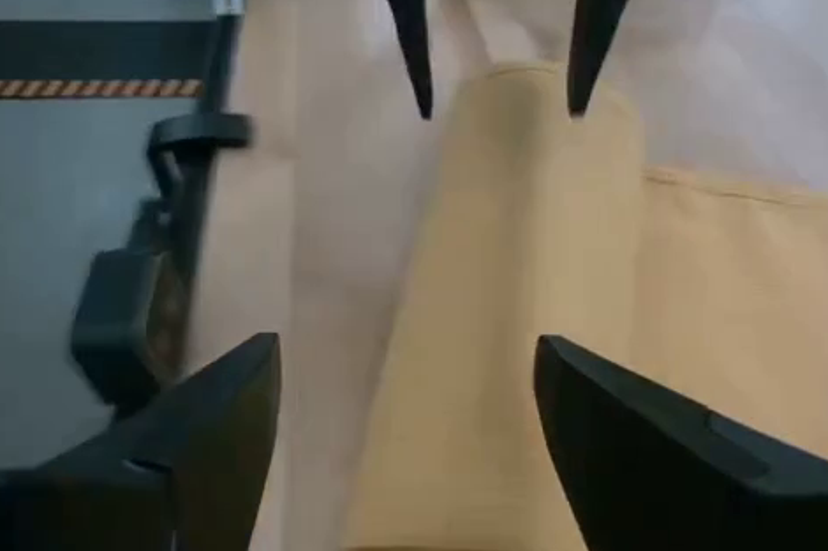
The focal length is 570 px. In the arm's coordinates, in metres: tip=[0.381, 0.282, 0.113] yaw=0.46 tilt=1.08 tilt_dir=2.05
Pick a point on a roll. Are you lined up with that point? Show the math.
Roll: at (499, 326)
Spot straight below the gripper: (406, 537)
Offset right in the picture ≈ 0.036 m
Offset up in the picture ≈ 0.060 m
Picture right, in the arm's axes = (cos(yaw), sin(yaw)) = (cos(0.46), sin(0.46)) = (0.896, 0.444)
Picture up, in the arm's axes = (-sin(yaw), cos(yaw)) = (-0.444, 0.896)
Move = offset right · picture right + offset up · picture up = 0.036 · (0.896, 0.444) + 0.060 · (-0.444, 0.896) = (0.006, 0.070) m
New position = tip + move = (0.381, 0.282) + (0.006, 0.070) = (0.387, 0.352) m
Distance to move = √(0.006² + 0.070²) = 0.070 m
Lined up (within 0.02 m)? 0.070 ≥ 0.02, so no
